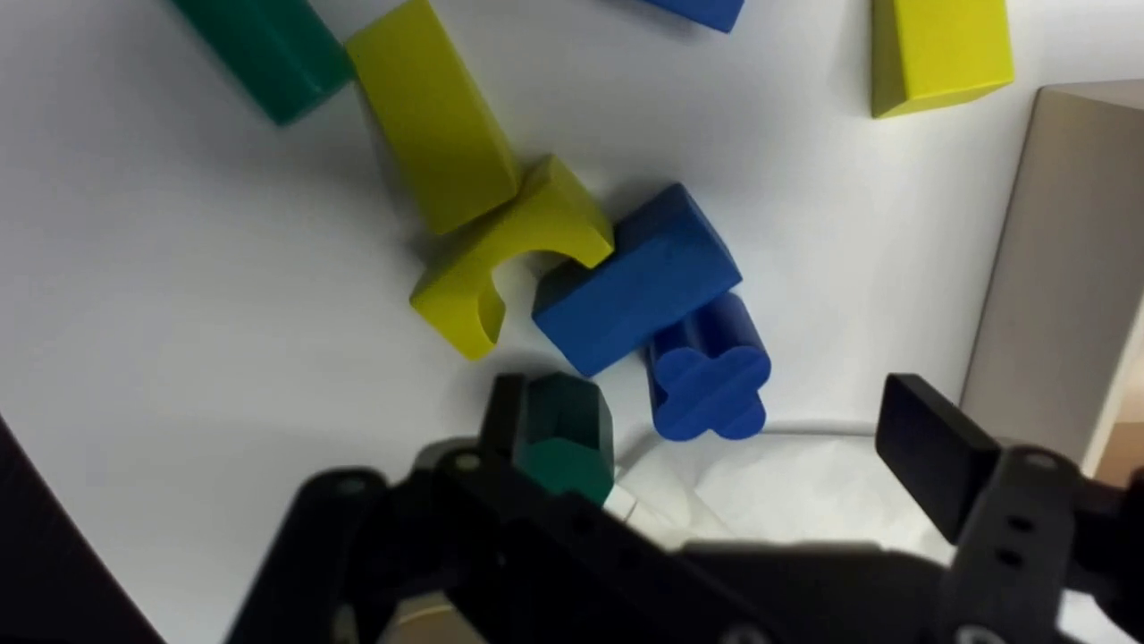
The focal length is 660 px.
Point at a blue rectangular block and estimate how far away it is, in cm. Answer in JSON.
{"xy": [638, 282], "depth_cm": 18.9}
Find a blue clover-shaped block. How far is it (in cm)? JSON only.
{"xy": [711, 394], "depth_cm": 18.7}
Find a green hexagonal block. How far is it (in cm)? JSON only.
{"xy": [572, 438], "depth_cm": 20.4}
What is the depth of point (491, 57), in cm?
19.6
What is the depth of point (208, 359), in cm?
24.3
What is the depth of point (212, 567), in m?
0.295
